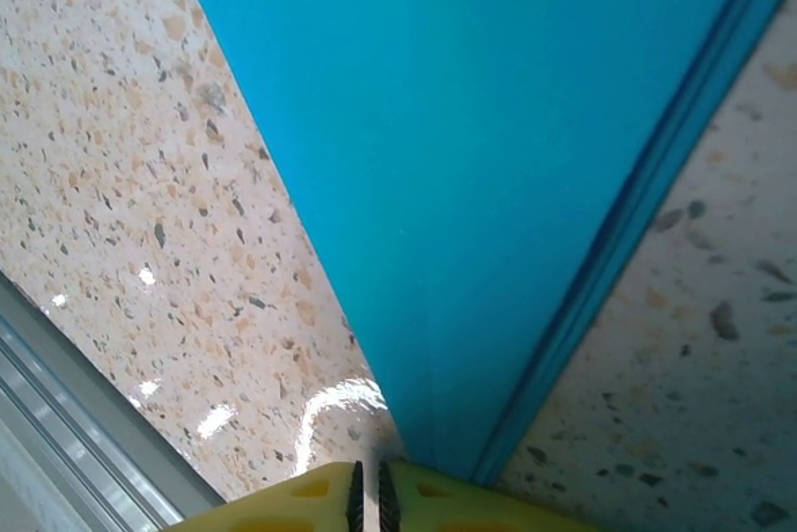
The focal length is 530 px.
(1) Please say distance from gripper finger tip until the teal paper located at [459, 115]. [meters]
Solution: Approx. 0.064 m
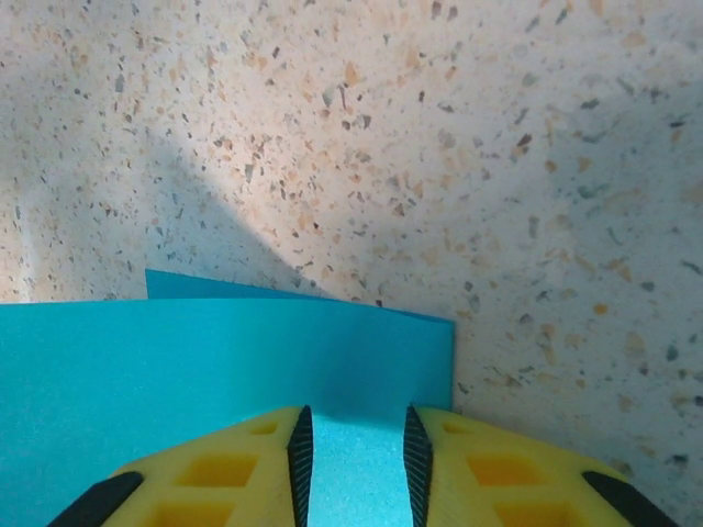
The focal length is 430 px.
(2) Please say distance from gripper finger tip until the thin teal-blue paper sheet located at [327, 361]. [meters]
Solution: Approx. 0.016 m
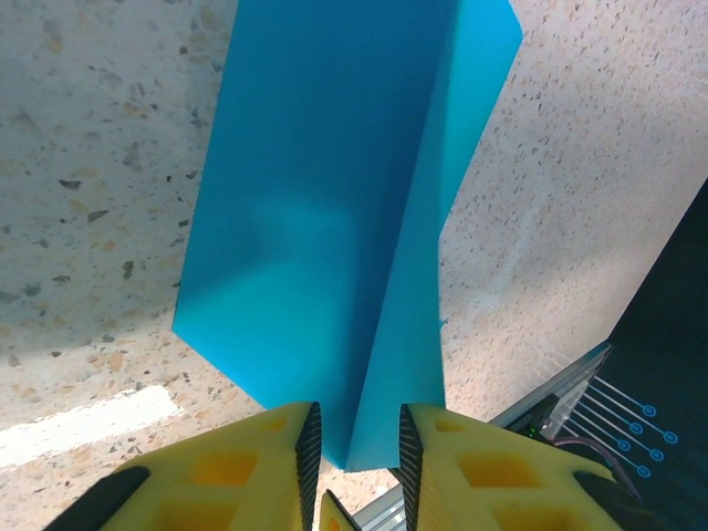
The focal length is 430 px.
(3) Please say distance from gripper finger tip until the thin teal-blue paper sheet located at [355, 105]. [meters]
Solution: Approx. 0.074 m
